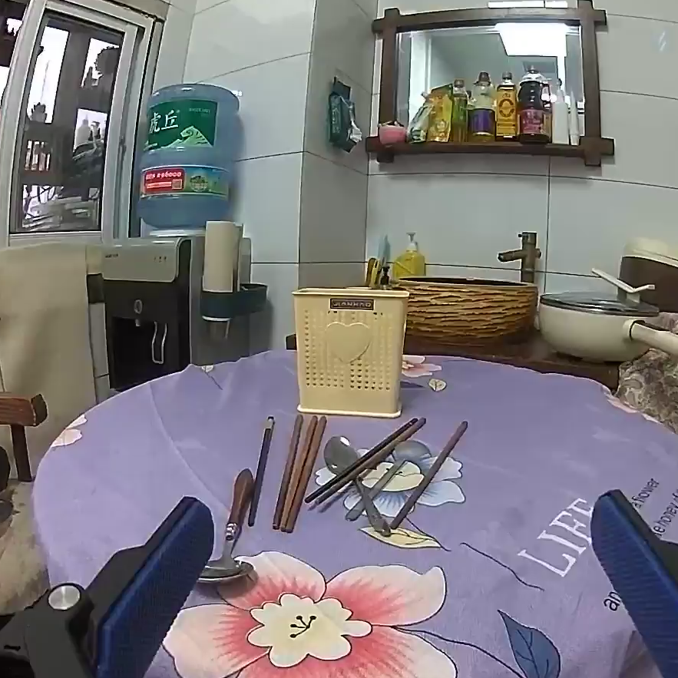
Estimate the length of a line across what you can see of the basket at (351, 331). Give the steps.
Real span ≈ 13.0 cm
Opposite edges: (297, 348), (402, 354)
Apparent span = √((402 − 297)² + (354 − 348)²) = 105 px
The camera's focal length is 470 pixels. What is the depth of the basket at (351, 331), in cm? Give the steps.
Distance = focal length × real span ÷ apparent span = 470 × 13.0 ÷ 105 = 58.2 cm
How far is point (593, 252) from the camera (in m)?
1.30
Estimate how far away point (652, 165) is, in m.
1.18
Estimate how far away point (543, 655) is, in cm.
20.9
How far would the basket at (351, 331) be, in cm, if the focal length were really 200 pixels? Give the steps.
Distance = focal length × real span ÷ apparent span = 200 × 13.0 ÷ 105 = 24.8 cm
